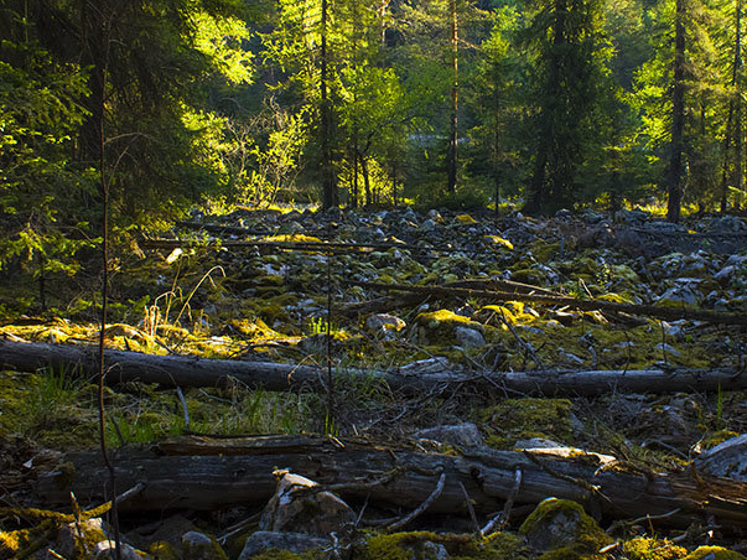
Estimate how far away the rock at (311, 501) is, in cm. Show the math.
Endpoints: (261, 515), (354, 515)
Real span ≈ 37.5 cm
Span in the image = 354 - 261 = 93 px
Focal length ≈ 690 px
Distance from the camera = focal length · real span / span in the image = 690 · 37.5 / 93 = 278.2 cm
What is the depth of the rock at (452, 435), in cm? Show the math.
Endpoints: (414, 435), (481, 435)
Real span ≈ 36.6 cm
Span in the image = 481 - 414 = 67 px
Distance from the camera = focal length · real span / span in the image = 690 · 36.6 / 67 = 376.9 cm
